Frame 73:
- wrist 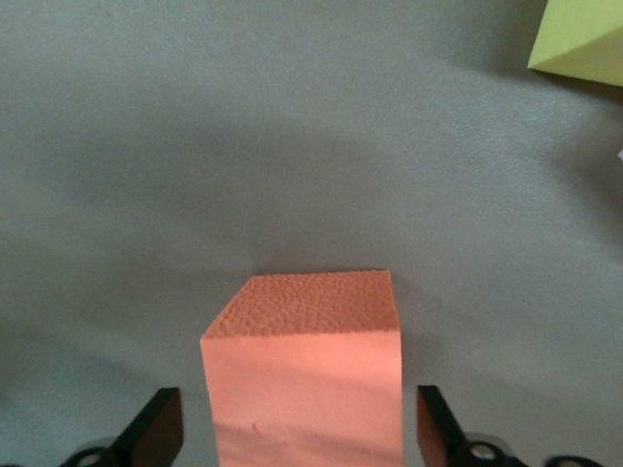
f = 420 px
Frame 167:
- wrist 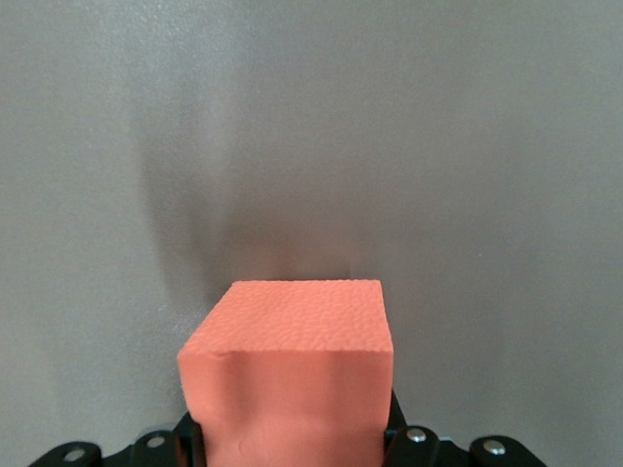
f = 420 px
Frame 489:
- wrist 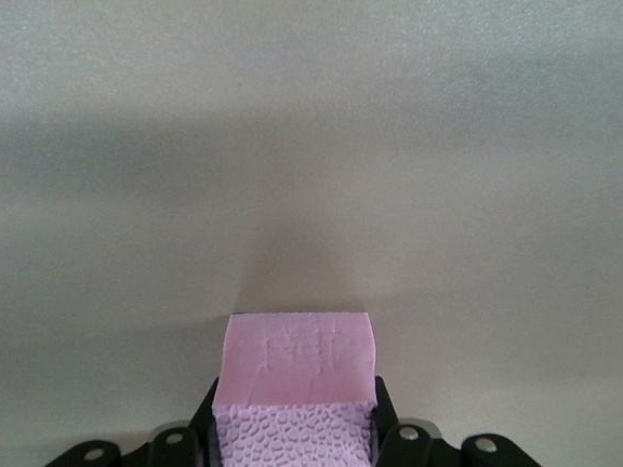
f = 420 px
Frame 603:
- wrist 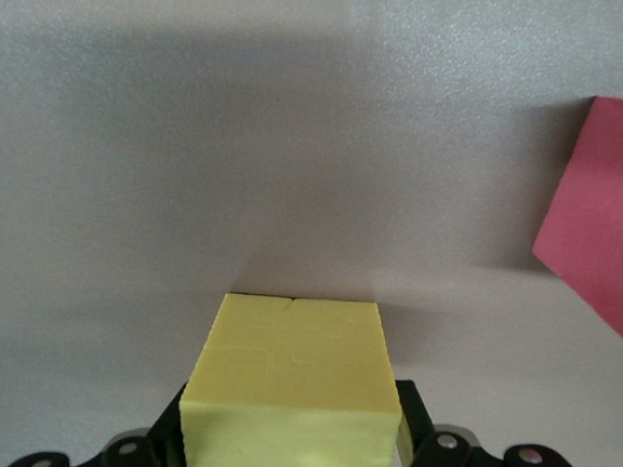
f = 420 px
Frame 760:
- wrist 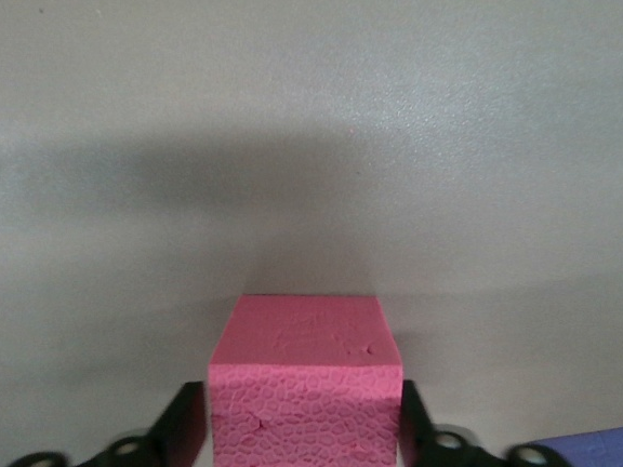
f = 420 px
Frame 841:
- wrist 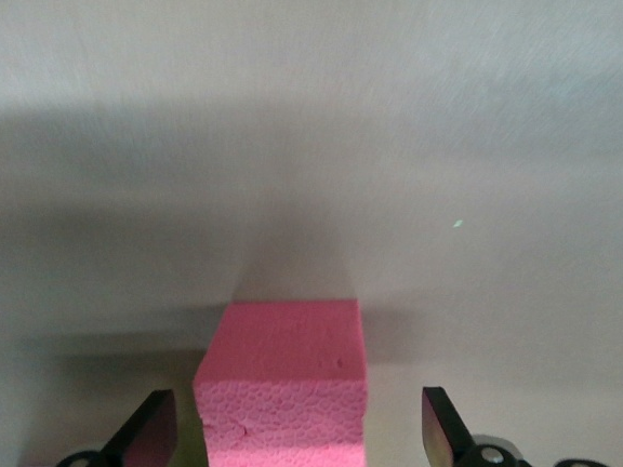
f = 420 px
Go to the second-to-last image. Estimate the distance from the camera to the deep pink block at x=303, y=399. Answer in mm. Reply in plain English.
The deep pink block at x=303, y=399 sits 127 mm from the camera.

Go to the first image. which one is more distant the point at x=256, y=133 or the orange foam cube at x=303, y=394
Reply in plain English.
Of the point at x=256, y=133 and the orange foam cube at x=303, y=394, the more distant from the viewpoint is the point at x=256, y=133.

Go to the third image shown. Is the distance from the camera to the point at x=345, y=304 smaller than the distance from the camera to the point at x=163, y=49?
No

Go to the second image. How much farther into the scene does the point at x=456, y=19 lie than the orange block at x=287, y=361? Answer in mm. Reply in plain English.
The point at x=456, y=19 sits deeper in the scene than the orange block at x=287, y=361, by 41 mm.

